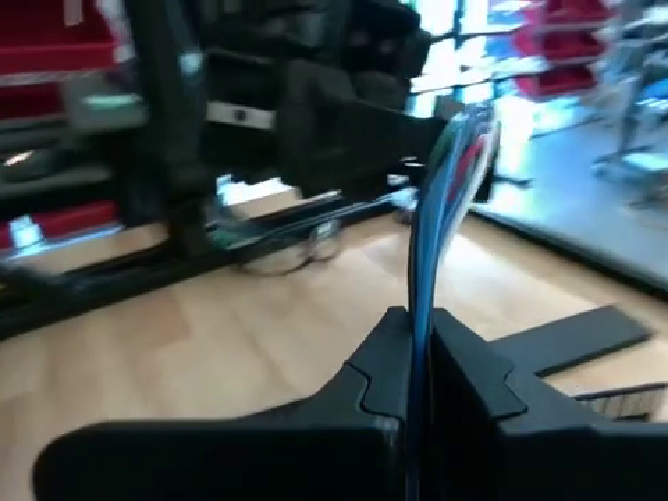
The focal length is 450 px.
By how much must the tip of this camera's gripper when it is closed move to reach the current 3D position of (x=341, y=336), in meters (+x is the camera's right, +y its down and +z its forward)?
(-0.012, 0.065, 0.336)

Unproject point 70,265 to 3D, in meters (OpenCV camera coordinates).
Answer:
(-0.342, 0.019, 0.620)

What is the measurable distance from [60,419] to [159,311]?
14.7 centimetres

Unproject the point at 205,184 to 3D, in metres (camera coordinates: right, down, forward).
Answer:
(-0.141, -0.073, 0.514)

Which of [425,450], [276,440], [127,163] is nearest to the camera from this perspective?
[276,440]

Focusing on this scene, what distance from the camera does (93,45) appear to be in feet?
6.47

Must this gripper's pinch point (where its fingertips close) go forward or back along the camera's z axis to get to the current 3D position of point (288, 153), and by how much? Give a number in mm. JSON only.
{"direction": "forward", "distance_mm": 109}

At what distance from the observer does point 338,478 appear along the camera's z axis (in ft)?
0.12

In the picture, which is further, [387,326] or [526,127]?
[526,127]

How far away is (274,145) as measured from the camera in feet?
0.73

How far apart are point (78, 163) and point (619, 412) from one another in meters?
0.91

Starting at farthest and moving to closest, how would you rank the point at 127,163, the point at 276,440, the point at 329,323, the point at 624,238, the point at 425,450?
1. the point at 624,238
2. the point at 127,163
3. the point at 329,323
4. the point at 425,450
5. the point at 276,440

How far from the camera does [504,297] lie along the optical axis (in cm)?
47.6

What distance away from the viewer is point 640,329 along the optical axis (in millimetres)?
406

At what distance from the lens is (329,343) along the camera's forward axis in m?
0.44

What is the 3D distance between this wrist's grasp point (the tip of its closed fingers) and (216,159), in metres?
0.16

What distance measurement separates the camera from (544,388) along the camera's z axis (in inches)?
2.50

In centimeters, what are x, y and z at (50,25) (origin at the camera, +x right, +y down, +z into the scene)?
(-112.5, -89.8, 190.3)

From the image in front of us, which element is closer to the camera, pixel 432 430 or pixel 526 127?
pixel 432 430

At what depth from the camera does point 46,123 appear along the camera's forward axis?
1151 mm

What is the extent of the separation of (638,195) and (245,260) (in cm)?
291.4

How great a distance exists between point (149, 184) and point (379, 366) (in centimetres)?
47.9

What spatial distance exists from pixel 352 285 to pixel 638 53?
3417 millimetres

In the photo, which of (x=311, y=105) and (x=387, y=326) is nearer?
(x=387, y=326)

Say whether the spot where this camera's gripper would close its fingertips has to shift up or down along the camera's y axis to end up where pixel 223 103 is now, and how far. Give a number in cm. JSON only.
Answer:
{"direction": "up", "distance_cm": 9.1}

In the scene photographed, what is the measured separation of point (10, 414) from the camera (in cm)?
39.3

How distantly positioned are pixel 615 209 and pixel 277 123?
2858 mm
